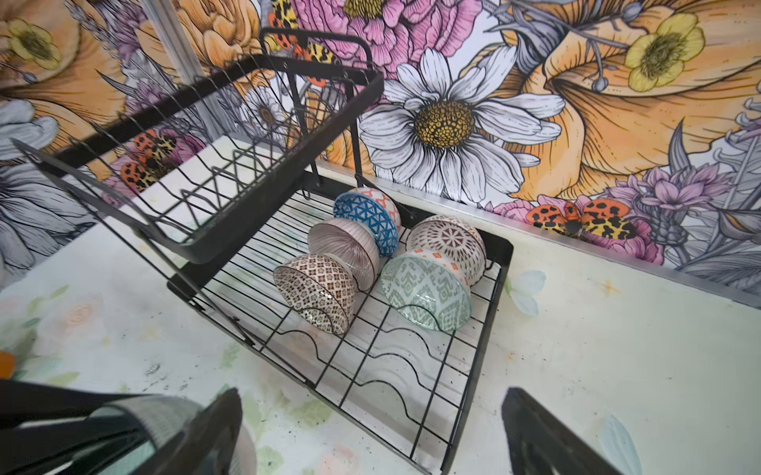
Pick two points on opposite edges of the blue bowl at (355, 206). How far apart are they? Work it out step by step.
Real span ≈ 11.1 cm
Opposite edges: (339, 195), (398, 245)
Span in the image = √((398 − 339)² + (245 − 195)²) = 77 px
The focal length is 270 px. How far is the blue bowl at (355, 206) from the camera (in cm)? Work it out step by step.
Distance from the camera = focal length × real span ÷ span in the image = 270 × 11.1 ÷ 77 = 38.9 cm
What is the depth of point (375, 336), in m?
0.354
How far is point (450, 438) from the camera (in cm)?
29.1
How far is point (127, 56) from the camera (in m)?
0.555
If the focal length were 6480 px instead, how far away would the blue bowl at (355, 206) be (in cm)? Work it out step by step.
Distance from the camera = focal length × real span ÷ span in the image = 6480 × 11.1 ÷ 77 = 934.1 cm
